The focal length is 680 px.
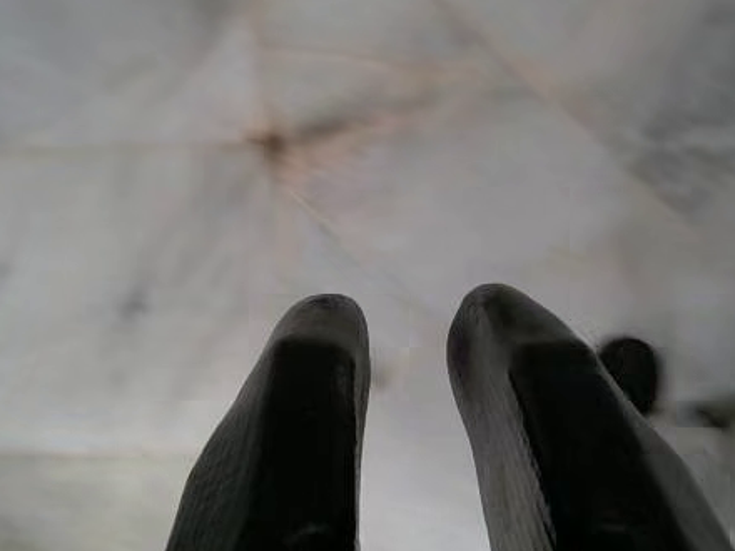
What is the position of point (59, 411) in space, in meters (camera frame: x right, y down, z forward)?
(-0.346, 0.153, 0.765)

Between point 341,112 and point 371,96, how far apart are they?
0.035 metres

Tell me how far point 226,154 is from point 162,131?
88mm

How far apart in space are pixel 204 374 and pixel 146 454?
0.113 metres

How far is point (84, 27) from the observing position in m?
0.792

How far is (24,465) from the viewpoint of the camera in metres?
0.772

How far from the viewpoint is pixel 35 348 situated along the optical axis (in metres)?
0.777

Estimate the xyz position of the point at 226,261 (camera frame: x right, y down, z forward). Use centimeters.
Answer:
(-14.7, -1.4, 71.3)

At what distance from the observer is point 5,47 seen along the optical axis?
2.629 feet

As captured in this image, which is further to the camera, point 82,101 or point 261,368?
point 82,101

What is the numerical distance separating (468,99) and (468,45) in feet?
0.188

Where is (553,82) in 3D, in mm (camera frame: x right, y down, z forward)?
(182, -188, 668)

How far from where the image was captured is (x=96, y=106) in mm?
784

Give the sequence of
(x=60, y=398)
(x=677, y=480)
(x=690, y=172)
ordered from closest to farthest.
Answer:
(x=677, y=480) < (x=690, y=172) < (x=60, y=398)

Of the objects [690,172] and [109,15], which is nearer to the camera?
[690,172]

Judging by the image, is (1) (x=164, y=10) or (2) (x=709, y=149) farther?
(1) (x=164, y=10)

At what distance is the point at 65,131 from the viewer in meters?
0.787

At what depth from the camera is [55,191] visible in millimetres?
785

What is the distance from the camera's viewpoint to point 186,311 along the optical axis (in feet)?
2.371

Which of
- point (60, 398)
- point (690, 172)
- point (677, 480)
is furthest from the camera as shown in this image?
point (60, 398)

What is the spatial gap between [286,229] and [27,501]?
43.2cm

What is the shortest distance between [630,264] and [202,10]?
0.538 meters

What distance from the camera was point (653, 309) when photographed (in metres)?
0.636
